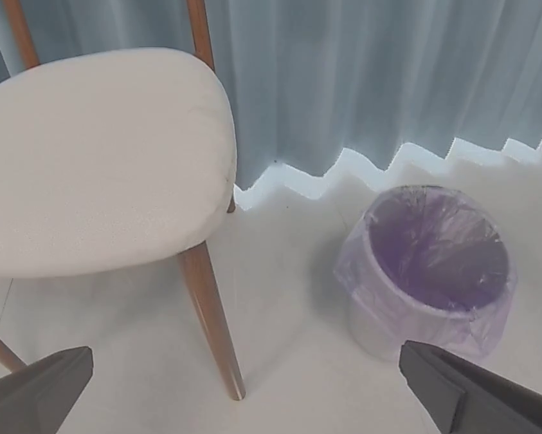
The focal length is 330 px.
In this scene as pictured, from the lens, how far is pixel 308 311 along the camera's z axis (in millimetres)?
641

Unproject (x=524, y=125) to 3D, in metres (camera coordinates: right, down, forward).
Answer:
(0.828, -0.276, 0.914)

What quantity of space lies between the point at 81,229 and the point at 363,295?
364 millimetres

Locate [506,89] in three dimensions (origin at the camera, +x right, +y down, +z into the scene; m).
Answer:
(0.677, -0.342, 0.799)

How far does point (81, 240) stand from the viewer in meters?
0.196

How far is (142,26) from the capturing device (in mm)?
510

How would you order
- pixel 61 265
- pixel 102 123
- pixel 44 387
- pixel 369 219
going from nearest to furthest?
pixel 44 387
pixel 61 265
pixel 102 123
pixel 369 219

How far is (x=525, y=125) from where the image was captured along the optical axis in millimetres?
914

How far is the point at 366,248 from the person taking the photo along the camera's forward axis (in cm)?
44.3

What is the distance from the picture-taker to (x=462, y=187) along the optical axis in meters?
0.886

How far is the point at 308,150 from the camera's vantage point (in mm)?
801

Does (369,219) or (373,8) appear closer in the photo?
(369,219)

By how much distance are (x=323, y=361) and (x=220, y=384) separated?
0.184 meters

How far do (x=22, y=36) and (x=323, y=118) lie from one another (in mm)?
615

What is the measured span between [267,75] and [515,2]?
0.659 meters

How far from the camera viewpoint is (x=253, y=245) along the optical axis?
2.457ft

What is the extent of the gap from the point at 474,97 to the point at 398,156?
0.943 ft

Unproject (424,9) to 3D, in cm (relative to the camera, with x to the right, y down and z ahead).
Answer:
(30.9, -39.5, 55.0)

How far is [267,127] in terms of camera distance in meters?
0.778

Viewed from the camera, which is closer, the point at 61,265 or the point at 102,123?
the point at 61,265

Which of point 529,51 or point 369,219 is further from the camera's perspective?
point 529,51

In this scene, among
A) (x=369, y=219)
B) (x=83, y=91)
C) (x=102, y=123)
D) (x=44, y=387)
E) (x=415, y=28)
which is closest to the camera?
(x=44, y=387)

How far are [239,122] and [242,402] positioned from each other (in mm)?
536
